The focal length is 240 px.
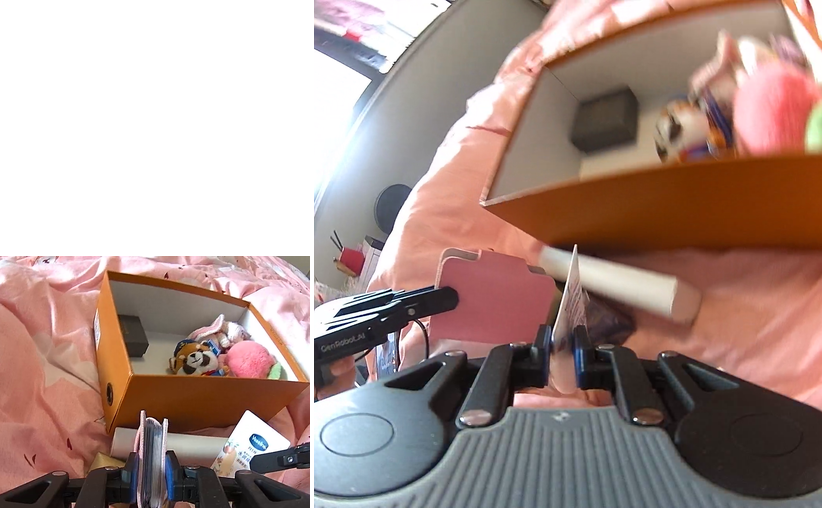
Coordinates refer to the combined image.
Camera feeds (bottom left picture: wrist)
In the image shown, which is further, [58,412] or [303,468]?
[58,412]

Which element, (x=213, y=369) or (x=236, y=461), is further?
(x=213, y=369)

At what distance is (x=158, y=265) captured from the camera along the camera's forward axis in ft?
1.61

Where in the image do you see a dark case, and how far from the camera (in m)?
(133, 337), 0.372 m

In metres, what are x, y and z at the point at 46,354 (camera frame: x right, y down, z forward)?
(-0.164, -0.044, 0.338)

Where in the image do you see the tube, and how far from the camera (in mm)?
(252, 443), 214 mm

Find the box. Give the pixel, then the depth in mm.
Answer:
(203, 394), 261 mm

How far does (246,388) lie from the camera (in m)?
0.28

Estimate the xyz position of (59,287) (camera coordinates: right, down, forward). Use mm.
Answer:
(-195, -198, 442)

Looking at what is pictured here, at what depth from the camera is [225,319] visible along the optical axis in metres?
0.46

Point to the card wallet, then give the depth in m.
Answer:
(152, 458), 0.140 m

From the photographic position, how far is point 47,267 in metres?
0.47

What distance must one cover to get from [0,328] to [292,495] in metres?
0.30

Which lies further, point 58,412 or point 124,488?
point 58,412

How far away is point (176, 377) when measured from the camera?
0.22m

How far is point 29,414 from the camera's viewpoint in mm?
256

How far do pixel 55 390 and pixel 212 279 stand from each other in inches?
18.29

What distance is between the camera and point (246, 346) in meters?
0.37

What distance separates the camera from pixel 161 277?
0.49 meters

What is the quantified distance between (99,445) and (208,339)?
25.6cm

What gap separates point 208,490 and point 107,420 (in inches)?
8.93
